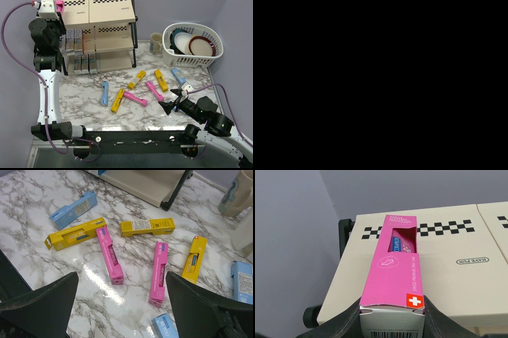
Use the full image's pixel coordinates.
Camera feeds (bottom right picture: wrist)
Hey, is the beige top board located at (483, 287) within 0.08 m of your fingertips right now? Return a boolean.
False

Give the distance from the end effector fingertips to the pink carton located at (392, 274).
Approx. 0.023 m.

